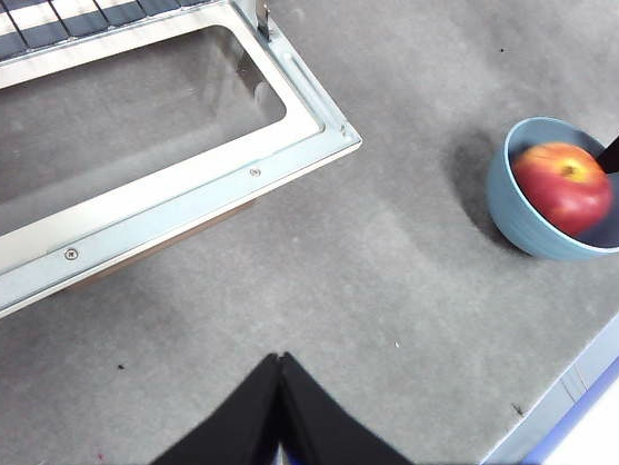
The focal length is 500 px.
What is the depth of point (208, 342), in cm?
32.1
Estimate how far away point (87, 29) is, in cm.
34.4
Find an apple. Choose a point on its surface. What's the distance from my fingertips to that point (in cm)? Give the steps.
Where the fingertips would meet: pixel (278, 369), depth ≈ 13.3 cm
Apple: pixel (560, 177), depth ≈ 36.8 cm
Ahead = object depth − fingertip depth = 36.8 − 13.3 = 23.5 cm
Right of the fingertips ≈ 20.5 cm
Down from the fingertips ≈ -9.2 cm
Total distance = √(ahead² + right² + down²) = √(23.5² + 20.5² + (-9.2)²) = 32.5 cm
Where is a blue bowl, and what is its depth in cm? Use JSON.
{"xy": [516, 217], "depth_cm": 37.4}
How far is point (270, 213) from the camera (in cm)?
36.8
